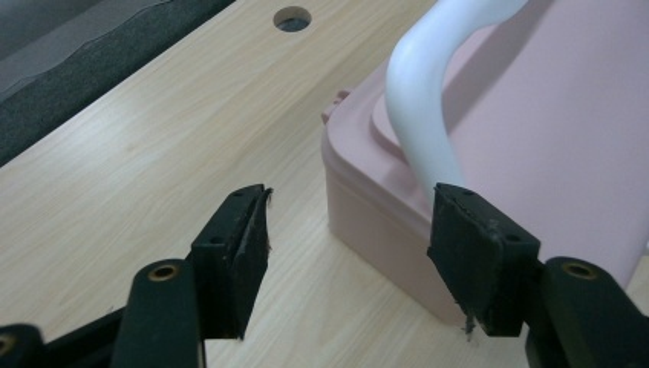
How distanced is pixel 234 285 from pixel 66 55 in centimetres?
164.2

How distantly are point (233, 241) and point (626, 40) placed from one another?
25.7 cm

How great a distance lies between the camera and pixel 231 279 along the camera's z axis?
0.233ft

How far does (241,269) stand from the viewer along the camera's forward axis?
3.00 inches

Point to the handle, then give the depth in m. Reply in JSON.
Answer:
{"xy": [429, 92], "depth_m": 0.117}

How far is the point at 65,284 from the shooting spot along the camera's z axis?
28.3cm

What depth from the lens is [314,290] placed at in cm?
27.9

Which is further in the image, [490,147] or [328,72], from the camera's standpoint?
[328,72]

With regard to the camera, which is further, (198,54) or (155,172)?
(198,54)

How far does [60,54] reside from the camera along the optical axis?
1283mm

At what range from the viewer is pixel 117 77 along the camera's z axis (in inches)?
48.47

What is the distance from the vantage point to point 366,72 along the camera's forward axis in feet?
1.27

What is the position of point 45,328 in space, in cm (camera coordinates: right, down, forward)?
(-22.6, 11.7, 26.7)

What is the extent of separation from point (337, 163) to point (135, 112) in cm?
29.2

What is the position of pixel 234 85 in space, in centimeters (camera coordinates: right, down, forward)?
(-10.2, -11.3, 37.9)

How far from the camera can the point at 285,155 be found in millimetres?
337

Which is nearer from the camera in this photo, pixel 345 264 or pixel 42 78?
pixel 345 264

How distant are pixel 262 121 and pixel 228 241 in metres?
0.30
